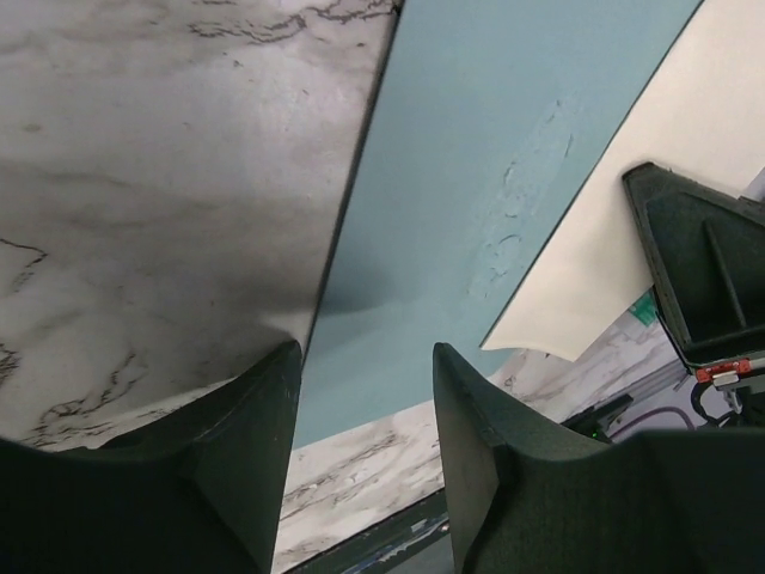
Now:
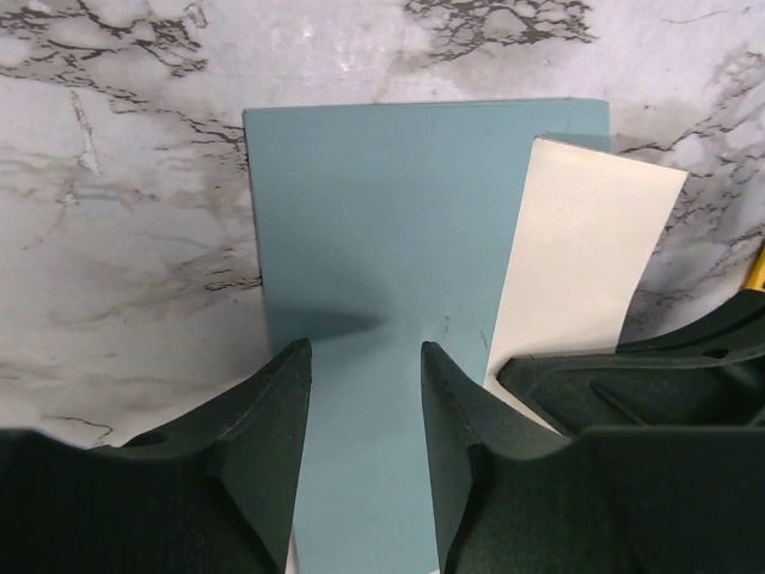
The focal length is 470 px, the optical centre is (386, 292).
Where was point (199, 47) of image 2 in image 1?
out of view
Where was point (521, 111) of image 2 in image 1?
out of view
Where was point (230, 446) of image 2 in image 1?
on the gripper
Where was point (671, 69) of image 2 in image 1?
out of view
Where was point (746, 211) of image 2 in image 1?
out of view
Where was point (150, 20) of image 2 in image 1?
out of view
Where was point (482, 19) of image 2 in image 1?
out of view
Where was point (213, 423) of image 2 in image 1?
on the gripper
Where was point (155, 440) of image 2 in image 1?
on the gripper
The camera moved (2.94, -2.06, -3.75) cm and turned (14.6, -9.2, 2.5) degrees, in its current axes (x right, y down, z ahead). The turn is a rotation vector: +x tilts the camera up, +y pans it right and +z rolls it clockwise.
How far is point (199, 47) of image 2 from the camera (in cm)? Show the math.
Match in image 1: out of view, so can't triangulate
Depth ≈ 10.6 cm
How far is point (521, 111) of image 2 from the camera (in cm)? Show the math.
Match in image 1: out of view, so can't triangulate
Depth ≈ 15.3 cm
